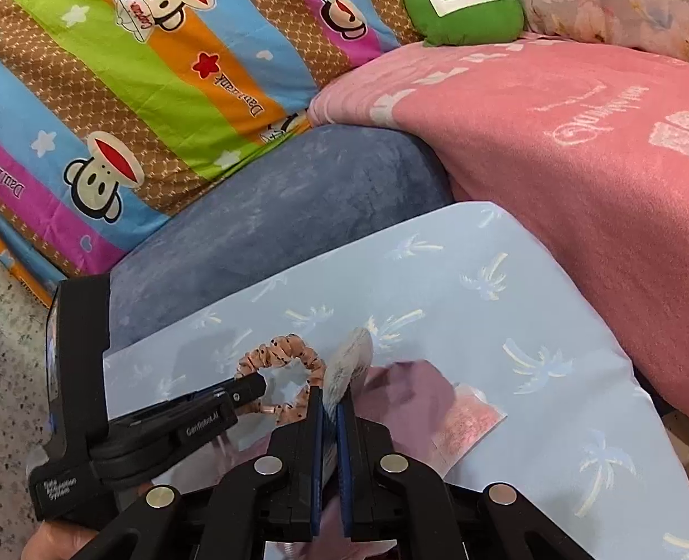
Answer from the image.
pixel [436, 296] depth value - 0.276 m
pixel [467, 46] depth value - 0.788 m
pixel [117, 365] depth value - 0.428 m
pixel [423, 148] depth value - 0.582 m
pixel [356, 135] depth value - 0.661 m
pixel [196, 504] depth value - 0.063 m
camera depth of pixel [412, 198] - 0.611 m
